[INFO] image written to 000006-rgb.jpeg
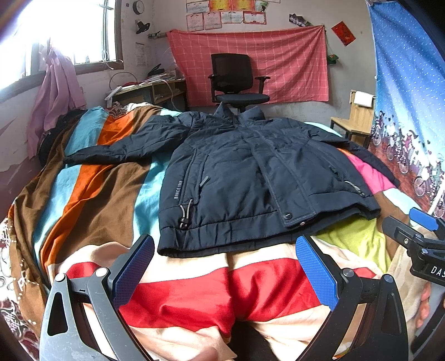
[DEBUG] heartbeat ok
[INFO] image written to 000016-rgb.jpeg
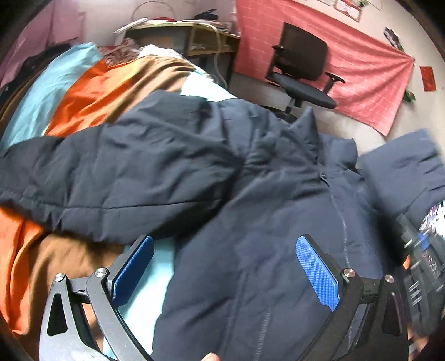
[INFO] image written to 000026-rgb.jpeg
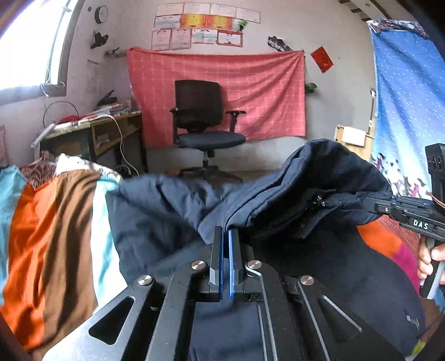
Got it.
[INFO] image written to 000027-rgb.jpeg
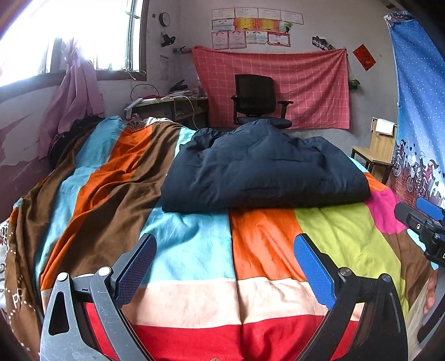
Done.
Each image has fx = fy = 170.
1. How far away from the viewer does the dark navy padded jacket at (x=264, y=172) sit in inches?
12.8 in
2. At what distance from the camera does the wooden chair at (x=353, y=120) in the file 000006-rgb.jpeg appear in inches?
45.3 in
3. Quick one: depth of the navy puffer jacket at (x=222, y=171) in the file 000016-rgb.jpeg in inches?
7.8 in
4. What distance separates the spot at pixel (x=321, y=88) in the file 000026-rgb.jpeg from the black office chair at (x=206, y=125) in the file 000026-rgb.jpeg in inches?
62.7 in
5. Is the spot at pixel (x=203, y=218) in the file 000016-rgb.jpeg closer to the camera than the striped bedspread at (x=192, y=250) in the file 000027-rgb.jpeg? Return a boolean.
True
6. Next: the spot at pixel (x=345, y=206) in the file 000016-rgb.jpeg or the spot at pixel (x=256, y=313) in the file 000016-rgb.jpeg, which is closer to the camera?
The spot at pixel (x=256, y=313) in the file 000016-rgb.jpeg
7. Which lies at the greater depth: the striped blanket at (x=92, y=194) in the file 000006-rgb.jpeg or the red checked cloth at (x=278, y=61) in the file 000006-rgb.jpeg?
The red checked cloth
